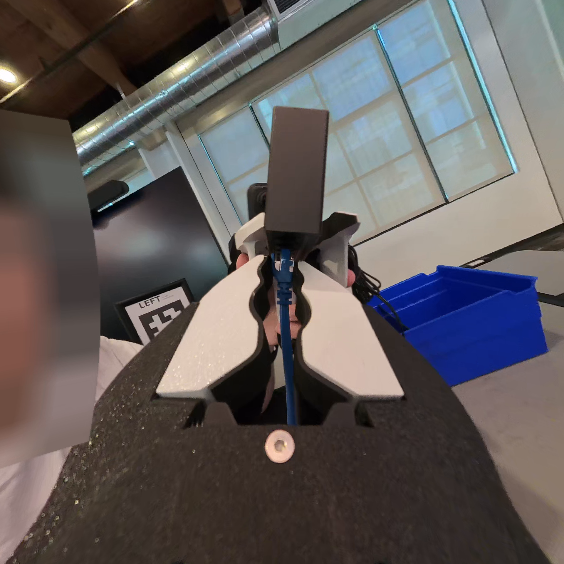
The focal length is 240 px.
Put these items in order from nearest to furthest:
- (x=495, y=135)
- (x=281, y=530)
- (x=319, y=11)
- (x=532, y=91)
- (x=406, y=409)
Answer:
(x=281, y=530) → (x=406, y=409) → (x=319, y=11) → (x=532, y=91) → (x=495, y=135)

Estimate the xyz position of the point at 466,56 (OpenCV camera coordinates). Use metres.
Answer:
(1.947, -2.371, 2.492)

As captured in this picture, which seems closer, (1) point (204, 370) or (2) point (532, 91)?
(1) point (204, 370)

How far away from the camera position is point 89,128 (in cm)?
223.0

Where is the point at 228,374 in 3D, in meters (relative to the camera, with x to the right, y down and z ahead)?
(-0.015, 0.026, 0.066)

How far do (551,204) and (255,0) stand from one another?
3657mm

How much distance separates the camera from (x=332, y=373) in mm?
67

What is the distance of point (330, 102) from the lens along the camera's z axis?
2.709m

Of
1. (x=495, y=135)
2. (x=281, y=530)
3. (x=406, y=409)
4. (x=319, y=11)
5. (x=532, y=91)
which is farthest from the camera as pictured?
(x=495, y=135)

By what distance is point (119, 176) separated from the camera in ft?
9.772

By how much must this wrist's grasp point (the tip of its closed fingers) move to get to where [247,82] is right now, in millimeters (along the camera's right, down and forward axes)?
(-391, -2232, 2520)

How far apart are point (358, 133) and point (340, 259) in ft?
10.360

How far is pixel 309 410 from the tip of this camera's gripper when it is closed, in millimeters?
289

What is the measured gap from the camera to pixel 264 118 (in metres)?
2.814

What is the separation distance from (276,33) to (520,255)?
251.9cm

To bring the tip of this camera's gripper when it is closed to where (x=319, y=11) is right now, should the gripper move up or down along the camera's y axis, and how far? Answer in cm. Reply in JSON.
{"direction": "up", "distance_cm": 219.1}

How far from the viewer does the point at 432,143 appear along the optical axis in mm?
2642

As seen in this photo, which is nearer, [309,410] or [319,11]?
[309,410]

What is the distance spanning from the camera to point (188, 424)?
5.6cm

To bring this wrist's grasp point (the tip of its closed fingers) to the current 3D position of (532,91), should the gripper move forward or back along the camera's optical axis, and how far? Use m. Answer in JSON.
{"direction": "forward", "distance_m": 2.131}

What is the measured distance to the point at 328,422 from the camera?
5.6 centimetres

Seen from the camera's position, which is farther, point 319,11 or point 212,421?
point 319,11

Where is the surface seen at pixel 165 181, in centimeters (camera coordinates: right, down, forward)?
(-81.8, -70.9, 166.2)

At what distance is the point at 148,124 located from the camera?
7.489ft

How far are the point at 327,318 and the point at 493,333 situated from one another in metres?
0.329

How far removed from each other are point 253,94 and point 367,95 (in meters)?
1.293

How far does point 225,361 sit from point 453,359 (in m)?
0.347
